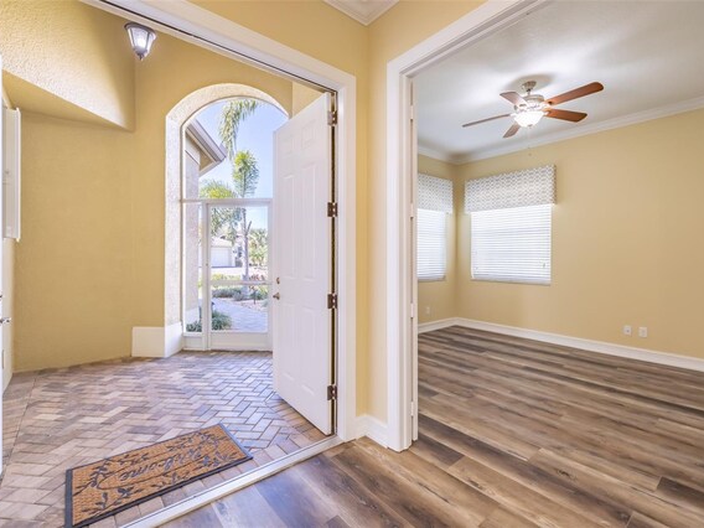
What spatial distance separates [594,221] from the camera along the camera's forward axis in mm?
4590

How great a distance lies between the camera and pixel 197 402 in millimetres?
3004

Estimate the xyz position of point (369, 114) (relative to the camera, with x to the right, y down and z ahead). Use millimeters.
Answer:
(129, -1051, 2400)

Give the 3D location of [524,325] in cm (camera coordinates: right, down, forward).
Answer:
(272, 96, 529)

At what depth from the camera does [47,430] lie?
2515 mm

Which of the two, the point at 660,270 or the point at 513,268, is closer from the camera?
the point at 660,270

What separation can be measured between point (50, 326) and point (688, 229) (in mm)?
7341

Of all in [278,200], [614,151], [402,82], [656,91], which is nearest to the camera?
[402,82]

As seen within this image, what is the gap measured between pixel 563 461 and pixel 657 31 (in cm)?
335

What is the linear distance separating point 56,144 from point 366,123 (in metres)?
3.67

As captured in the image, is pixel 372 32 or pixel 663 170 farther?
pixel 663 170

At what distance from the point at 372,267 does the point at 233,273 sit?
287cm

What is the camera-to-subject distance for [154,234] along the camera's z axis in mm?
4256

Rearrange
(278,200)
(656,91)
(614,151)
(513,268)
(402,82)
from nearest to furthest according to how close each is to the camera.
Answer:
(402,82) < (278,200) < (656,91) < (614,151) < (513,268)

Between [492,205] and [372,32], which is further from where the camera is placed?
[492,205]

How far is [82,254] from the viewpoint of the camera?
401cm

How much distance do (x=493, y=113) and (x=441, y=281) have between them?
9.18 ft

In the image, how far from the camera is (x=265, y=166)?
4.94 meters

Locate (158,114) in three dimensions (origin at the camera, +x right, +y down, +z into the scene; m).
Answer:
(-2.37, -1.83, 4.23)

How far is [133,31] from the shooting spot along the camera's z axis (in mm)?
3142

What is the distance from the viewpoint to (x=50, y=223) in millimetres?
3841

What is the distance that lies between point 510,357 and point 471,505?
9.57 feet

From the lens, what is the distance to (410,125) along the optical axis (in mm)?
2224
